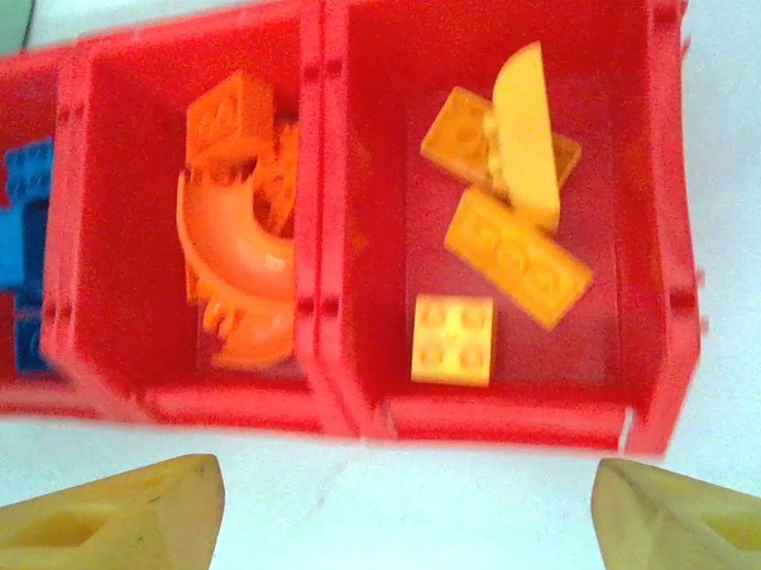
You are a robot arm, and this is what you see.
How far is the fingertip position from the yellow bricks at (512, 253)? 13.8cm.
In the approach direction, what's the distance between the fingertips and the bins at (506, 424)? 8.2cm.
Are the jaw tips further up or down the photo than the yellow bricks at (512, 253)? Down.
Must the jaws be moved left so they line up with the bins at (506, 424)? No.
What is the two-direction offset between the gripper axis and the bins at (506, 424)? Right 3.8cm; down 5.6cm.
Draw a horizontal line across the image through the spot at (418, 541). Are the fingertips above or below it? Above.
